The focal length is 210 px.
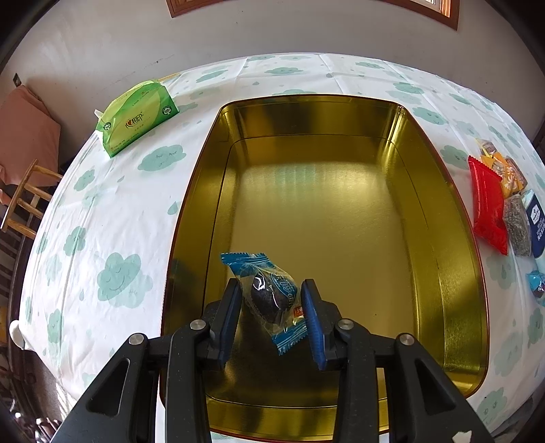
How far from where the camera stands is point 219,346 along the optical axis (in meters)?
0.069

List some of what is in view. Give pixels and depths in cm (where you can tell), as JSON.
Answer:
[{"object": "open gold tin", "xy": [456, 238]}, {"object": "red packet", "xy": [486, 204]}, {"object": "blue-wrapped dark cookie packet", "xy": [269, 296], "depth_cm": 10.9}, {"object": "green tissue pack", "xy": [136, 115], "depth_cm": 22.8}]

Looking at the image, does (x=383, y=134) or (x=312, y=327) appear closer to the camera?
(x=312, y=327)

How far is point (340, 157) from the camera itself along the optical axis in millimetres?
182

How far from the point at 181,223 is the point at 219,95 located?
0.893 ft

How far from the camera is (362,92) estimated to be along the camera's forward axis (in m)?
0.245

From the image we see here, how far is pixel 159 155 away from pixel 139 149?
0.056m

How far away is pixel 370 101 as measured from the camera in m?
0.150

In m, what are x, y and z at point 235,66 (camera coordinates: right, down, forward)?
(-0.077, -0.360, 0.348)

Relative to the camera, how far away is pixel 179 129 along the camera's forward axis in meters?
0.244

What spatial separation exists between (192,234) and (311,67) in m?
0.378

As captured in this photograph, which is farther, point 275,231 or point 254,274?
point 275,231

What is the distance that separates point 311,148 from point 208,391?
22.3 centimetres

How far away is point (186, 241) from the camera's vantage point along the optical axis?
11.6 cm

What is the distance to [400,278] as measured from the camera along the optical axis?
0.127 meters

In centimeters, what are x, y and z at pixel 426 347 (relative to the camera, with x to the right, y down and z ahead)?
(11.0, 8.2, 10.0)

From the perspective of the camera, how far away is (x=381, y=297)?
12.4 cm

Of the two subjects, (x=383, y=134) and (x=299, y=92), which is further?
(x=299, y=92)
